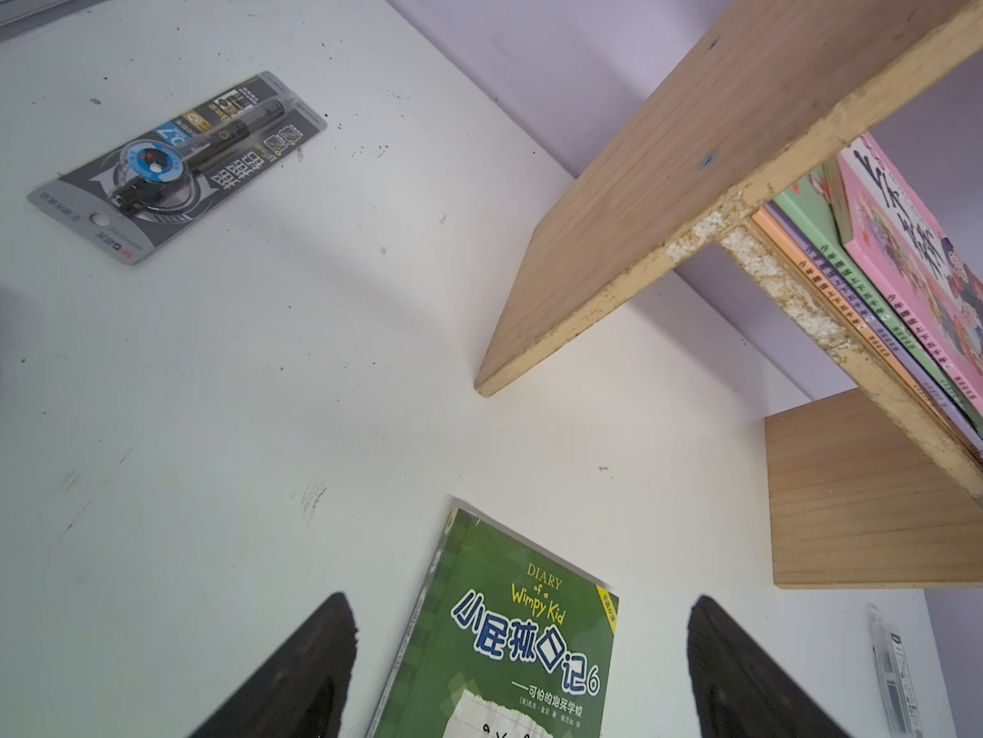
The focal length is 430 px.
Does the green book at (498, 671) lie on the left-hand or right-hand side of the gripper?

left

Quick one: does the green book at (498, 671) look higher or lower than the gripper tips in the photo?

lower

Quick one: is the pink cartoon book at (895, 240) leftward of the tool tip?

nope

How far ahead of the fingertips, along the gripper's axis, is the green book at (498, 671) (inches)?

4

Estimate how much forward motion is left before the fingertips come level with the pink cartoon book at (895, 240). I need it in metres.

0.16

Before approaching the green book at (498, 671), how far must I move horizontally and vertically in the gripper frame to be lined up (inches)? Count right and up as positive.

-1, -7

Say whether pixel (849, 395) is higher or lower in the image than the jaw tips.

higher

